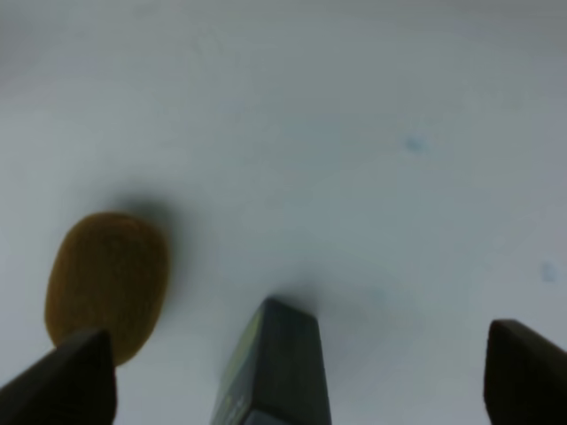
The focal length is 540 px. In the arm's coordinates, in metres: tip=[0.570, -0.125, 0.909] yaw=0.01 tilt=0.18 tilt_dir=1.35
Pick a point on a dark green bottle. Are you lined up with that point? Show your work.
Dark green bottle: pixel (275, 363)
Where the gripper would land: (266, 197)
Offset right in the image: about 0.001 m
Offset up in the image: about -0.055 m
Image right, in the arm's axes = (cos(yaw), sin(yaw)) = (cos(0.01), sin(0.01)) = (1.000, 0.010)
Image up, in the arm's axes = (-sin(yaw), cos(yaw)) = (-0.010, 1.000)
Move = offset right * image right + offset up * image up = 0.001 * (1.000, 0.010) + (-0.055) * (-0.010, 1.000) = (0.002, -0.055) m
Target = tip + move = (0.570, -0.125) + (0.002, -0.055) = (0.572, -0.180) m
Length of the move = sqrt(0.002^2 + (-0.055)^2) = 0.055 m
Lined up (within 0.02 m)? 0.055 >= 0.02, so no
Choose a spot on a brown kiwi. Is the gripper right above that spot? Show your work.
Brown kiwi: pixel (106, 280)
Where the gripper would land: (266, 197)
Offset right in the image: about -0.072 m
Offset up in the image: about -0.026 m
Image right, in the arm's axes = (cos(yaw), sin(yaw)) = (cos(0.01), sin(0.01)) = (1.000, 0.010)
Image up, in the arm's axes = (-sin(yaw), cos(yaw)) = (-0.010, 1.000)
Move = offset right * image right + offset up * image up = -0.072 * (1.000, 0.010) + (-0.026) * (-0.010, 1.000) = (-0.072, -0.027) m
Target = tip + move = (0.570, -0.125) + (-0.072, -0.027) = (0.498, -0.152) m
Length of the move = sqrt((-0.072)^2 + (-0.027)^2) = 0.077 m
Lined up (within 0.02 m)? 0.077 >= 0.02, so no
